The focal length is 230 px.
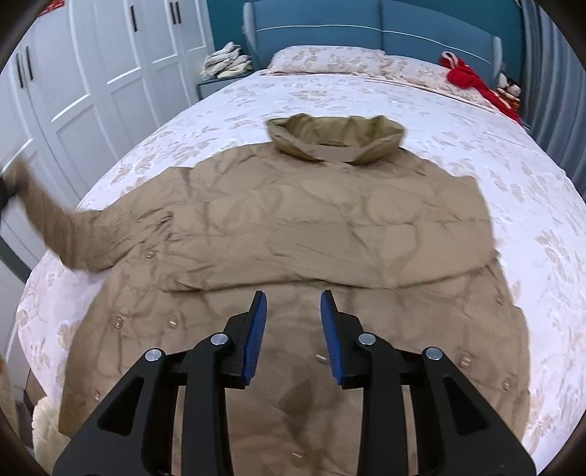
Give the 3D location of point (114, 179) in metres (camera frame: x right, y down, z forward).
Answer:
(-0.454, -0.146, 0.426)

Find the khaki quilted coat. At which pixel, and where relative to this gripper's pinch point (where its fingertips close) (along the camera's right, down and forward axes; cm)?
[293,227], offset (-0.1, -4.7, 11.8)

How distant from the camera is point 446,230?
229 mm

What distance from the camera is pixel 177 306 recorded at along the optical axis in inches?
7.70

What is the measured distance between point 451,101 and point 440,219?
1.038m

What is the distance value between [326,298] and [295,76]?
1200 mm

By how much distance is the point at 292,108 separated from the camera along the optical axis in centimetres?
58.5

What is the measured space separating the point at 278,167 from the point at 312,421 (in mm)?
320

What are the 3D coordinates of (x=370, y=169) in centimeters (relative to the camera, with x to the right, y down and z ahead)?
(11.7, -10.3, 31.7)

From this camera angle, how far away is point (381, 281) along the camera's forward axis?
193 millimetres

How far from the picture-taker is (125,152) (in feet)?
3.258

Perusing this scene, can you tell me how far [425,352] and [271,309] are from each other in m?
0.138

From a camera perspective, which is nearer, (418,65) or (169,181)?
(169,181)

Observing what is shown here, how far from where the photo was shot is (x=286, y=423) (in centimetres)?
11.4

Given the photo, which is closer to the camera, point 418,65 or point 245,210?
point 245,210

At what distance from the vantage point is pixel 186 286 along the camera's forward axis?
0.209 metres

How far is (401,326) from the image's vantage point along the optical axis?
0.523 ft

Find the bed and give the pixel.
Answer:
[513, 154]

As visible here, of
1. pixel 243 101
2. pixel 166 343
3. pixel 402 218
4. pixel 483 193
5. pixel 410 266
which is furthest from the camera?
pixel 243 101
